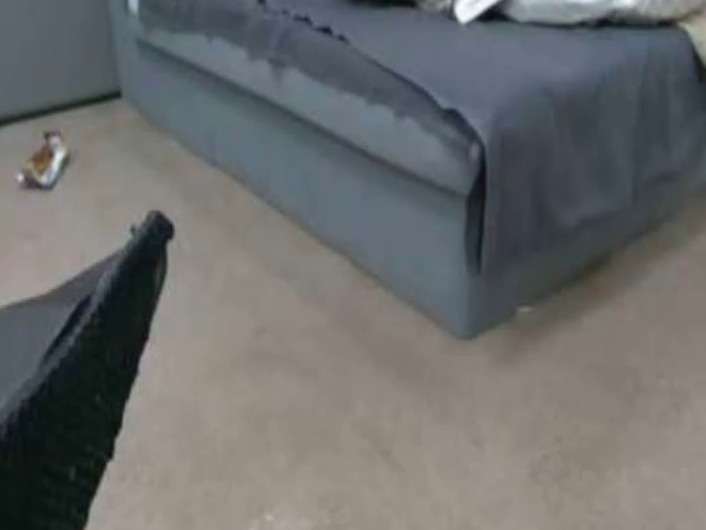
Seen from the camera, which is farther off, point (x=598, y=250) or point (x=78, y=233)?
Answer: point (x=78, y=233)
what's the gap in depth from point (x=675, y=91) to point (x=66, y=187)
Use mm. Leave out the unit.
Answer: 443
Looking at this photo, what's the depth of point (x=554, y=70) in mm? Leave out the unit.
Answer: 831
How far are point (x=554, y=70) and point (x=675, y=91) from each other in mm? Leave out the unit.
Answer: 276
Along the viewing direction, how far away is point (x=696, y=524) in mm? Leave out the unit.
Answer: 628
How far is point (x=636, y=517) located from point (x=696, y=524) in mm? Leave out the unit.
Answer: 58
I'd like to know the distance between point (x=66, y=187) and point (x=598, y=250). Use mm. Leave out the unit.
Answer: 1087
